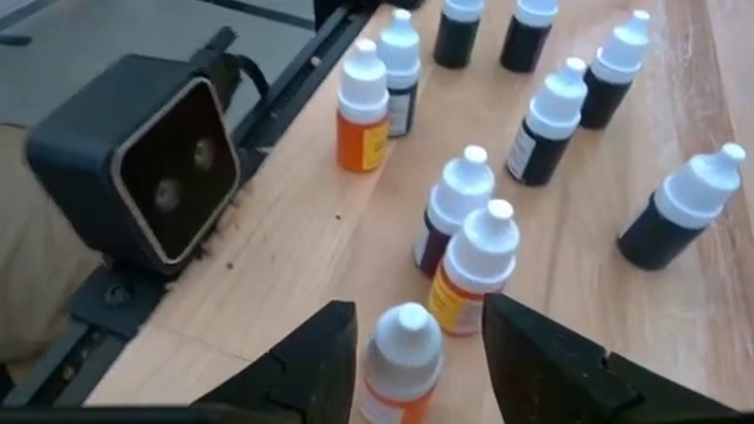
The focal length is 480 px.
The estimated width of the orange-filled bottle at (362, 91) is 0.6 in.
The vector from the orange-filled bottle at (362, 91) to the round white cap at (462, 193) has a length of 2.2 in.
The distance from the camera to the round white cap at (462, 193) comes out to 4.8 in.
